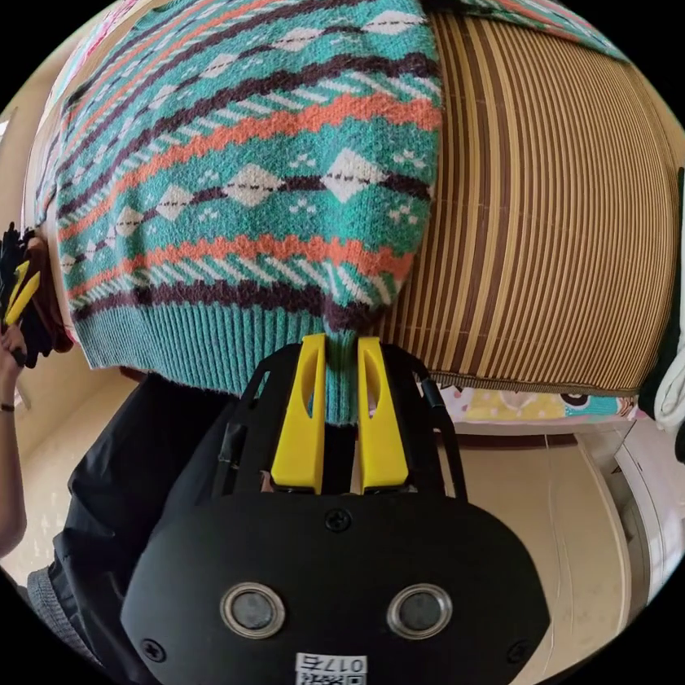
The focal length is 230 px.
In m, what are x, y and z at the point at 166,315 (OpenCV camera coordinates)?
(-0.167, -0.026, 0.178)

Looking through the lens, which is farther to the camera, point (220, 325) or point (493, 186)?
point (220, 325)

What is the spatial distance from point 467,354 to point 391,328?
6.6cm

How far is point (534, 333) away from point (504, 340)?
3.0 cm

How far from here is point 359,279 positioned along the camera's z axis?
0.127 meters

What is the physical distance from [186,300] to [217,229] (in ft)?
0.228

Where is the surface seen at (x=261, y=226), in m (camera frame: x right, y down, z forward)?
(-0.055, -0.080, 0.139)

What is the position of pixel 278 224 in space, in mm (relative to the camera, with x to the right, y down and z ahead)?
(-42, -80, 138)

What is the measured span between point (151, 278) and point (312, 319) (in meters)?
0.167

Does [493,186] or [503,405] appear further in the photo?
[503,405]

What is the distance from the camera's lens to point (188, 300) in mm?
169

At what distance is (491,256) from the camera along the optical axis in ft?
0.445

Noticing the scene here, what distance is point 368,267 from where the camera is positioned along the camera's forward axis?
0.124 meters

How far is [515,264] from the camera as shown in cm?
13.3

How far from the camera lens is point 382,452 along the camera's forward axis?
0.067m

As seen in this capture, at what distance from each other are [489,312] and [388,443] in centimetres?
13.8

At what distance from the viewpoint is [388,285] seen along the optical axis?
0.439 ft

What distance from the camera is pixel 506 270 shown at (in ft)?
0.448

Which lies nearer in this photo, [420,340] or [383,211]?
[383,211]

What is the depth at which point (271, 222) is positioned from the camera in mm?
138

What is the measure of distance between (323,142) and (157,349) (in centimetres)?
24.3
